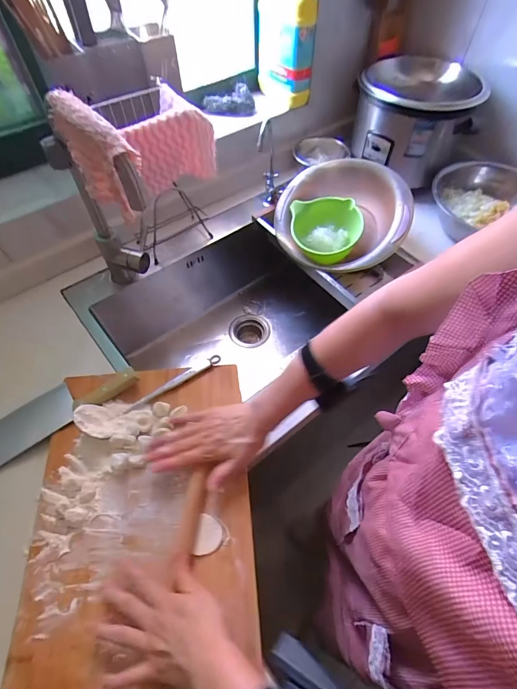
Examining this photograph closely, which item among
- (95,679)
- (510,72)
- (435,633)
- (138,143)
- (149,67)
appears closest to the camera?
(435,633)

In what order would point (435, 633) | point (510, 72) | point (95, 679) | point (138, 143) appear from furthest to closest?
point (510, 72) > point (138, 143) > point (95, 679) > point (435, 633)

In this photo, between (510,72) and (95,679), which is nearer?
(95,679)

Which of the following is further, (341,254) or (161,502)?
(341,254)

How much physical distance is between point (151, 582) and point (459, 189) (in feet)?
3.353

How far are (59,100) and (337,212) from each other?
0.560m

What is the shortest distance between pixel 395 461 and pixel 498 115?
1049 mm

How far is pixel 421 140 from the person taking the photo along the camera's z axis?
2.657 ft

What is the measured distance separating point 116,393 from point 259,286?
1.749 ft

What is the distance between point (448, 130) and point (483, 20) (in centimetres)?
25.3

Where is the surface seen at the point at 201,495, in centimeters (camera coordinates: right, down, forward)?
(-8.2, 22.5, 51.5)

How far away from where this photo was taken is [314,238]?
0.833 m

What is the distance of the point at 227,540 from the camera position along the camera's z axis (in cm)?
48.5

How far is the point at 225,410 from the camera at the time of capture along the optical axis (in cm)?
54.1

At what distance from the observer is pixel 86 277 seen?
30.94 inches

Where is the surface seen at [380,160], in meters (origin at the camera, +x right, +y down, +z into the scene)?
(0.294, -0.434, 0.872)

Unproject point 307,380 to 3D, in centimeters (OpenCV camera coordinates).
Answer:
(6.7, 5.2, 47.9)

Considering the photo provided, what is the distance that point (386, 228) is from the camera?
833mm

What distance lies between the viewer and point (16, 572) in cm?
55.3

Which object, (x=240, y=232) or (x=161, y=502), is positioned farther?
(x=240, y=232)

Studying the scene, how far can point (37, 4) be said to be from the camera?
1.961 feet

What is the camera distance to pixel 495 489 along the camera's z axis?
0.187 meters

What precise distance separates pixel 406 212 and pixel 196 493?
2.194 ft
